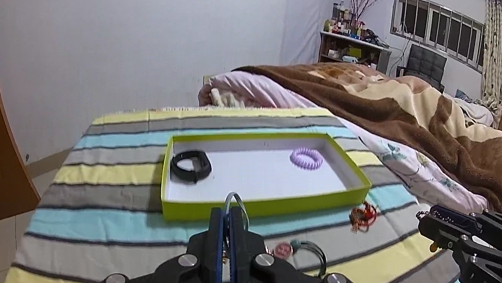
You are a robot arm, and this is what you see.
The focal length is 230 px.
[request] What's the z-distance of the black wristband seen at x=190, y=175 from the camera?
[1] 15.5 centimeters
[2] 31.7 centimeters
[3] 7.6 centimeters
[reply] 2
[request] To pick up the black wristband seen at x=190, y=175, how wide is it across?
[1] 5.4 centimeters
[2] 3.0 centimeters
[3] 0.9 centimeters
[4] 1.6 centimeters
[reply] 1
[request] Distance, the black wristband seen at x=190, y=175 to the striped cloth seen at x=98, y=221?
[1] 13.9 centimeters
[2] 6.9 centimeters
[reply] 1
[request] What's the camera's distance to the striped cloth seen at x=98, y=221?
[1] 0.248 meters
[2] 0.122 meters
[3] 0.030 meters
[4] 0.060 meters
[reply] 1
